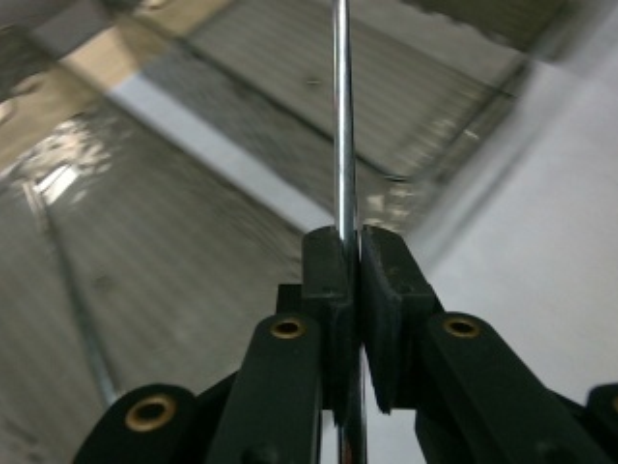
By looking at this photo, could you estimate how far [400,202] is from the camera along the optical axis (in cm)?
19.3

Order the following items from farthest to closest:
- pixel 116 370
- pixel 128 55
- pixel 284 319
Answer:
1. pixel 128 55
2. pixel 116 370
3. pixel 284 319

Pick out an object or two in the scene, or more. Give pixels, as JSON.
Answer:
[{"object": "rod", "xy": [342, 145]}]

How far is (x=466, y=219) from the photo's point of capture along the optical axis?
0.815ft

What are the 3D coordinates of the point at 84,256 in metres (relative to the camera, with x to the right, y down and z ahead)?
(-0.139, 0.015, 0.260)

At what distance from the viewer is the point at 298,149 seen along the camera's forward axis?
0.223 meters

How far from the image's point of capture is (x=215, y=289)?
0.793ft

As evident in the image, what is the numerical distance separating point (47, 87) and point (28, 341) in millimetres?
168

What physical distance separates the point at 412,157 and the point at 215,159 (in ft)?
0.433

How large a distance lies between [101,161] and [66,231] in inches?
2.16

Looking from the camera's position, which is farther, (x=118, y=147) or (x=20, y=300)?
(x=118, y=147)

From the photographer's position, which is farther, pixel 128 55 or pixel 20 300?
pixel 128 55

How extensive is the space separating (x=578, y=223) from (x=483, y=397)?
0.760 ft

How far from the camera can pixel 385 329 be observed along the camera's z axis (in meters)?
0.076

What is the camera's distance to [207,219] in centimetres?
26.2

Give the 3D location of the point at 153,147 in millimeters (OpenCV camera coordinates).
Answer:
(-90, -49, 243)

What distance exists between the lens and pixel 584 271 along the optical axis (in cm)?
22.7

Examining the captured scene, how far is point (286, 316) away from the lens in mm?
73
